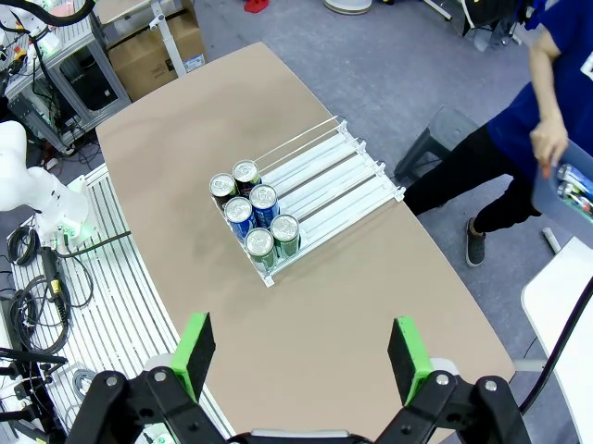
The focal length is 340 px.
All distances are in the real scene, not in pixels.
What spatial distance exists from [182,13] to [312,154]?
5.852 feet

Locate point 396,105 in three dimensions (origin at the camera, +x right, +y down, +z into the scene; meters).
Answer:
(0.636, -0.784, 1.948)

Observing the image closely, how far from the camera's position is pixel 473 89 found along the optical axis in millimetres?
2025

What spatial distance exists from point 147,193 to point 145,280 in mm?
238

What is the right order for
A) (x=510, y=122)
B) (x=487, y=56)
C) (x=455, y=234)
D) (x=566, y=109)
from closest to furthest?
(x=566, y=109) → (x=510, y=122) → (x=455, y=234) → (x=487, y=56)

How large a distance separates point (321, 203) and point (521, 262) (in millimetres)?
1538

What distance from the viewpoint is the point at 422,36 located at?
2.186 meters

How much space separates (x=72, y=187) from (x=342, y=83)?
1692 mm

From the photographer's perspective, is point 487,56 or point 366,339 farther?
point 487,56

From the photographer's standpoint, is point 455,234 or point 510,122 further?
point 455,234

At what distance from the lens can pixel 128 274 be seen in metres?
0.849

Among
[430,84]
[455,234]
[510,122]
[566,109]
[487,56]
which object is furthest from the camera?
[487,56]

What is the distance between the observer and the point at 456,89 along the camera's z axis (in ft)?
6.619

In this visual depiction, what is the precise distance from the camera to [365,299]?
0.687 m

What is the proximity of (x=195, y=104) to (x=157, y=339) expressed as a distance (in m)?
0.657

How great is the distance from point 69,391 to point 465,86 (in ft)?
8.972

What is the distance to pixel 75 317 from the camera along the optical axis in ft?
2.643

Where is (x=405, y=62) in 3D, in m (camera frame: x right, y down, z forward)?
(0.781, -1.190, 2.079)

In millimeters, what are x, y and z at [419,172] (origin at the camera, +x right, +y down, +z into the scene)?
(680, -315, 1732)

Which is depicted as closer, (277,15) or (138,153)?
(138,153)

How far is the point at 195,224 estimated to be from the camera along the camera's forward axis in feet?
2.470

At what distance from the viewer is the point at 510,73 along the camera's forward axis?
211.2 cm

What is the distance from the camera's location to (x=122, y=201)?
78.0cm
